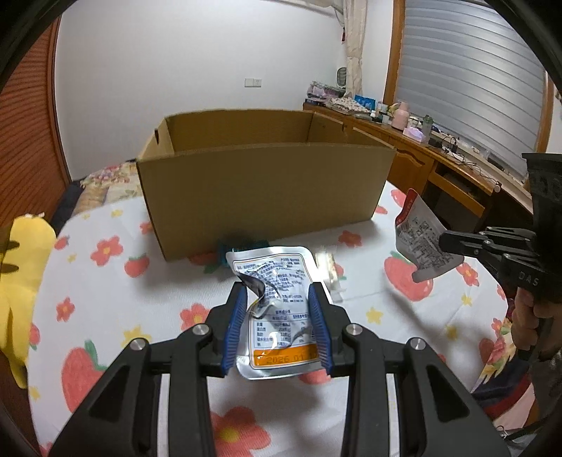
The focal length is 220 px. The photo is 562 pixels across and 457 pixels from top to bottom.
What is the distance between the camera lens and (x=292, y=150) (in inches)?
7.48

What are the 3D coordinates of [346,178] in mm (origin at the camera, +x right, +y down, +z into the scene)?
(80, -66, 243)

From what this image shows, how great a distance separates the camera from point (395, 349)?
0.213 ft

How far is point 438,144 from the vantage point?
1183 millimetres

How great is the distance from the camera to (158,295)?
187mm

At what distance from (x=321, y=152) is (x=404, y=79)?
2.014 metres

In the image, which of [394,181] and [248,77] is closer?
[394,181]

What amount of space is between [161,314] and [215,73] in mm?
2027

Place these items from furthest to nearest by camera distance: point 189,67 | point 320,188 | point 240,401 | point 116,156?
point 116,156 > point 189,67 > point 320,188 > point 240,401

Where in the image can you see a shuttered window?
(471, 70)

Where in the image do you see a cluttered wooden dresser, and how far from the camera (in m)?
[422, 151], 1.078 m

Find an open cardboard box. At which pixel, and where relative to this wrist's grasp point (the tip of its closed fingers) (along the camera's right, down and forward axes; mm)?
[263,183], offset (-15, -83, 74)

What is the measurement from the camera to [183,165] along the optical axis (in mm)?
160

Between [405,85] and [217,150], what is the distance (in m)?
2.073

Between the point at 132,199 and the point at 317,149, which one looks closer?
the point at 317,149

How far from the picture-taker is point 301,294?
12.2 centimetres

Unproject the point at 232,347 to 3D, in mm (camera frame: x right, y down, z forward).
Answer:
(-19, 46, 78)

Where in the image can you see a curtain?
(353,46)

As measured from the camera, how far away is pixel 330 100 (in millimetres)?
1675

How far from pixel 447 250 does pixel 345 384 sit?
146 millimetres

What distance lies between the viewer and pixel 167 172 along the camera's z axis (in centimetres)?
15.8
